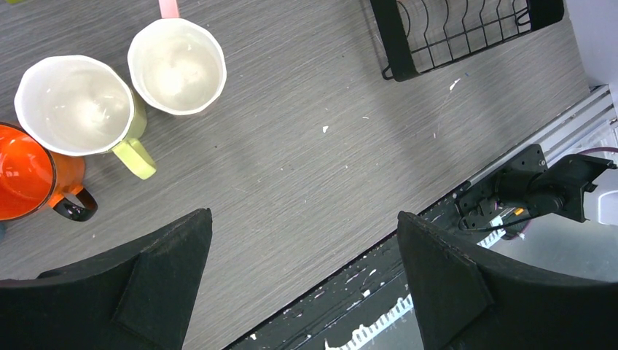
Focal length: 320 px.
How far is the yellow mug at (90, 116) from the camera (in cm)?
26.6
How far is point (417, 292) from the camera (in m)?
0.121
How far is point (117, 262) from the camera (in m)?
0.082
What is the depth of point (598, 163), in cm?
41.1
